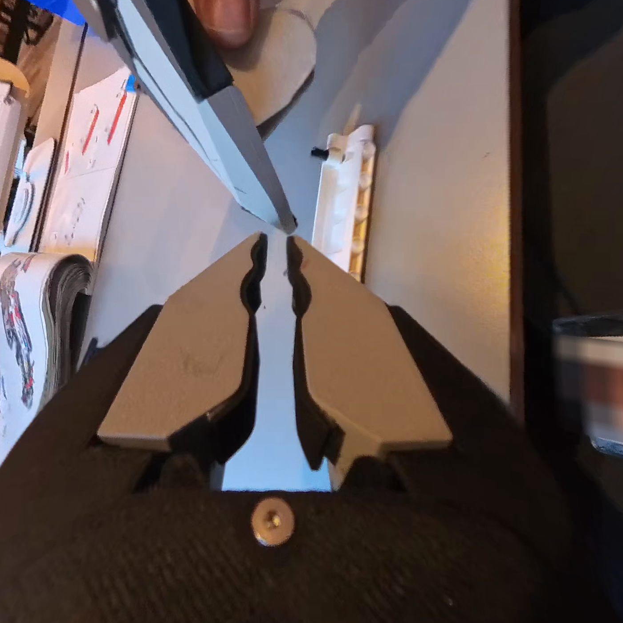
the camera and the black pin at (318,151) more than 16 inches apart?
no
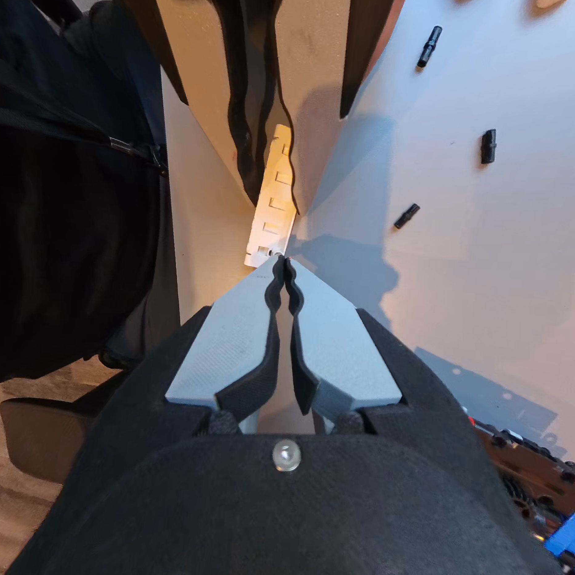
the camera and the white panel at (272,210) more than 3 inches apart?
yes
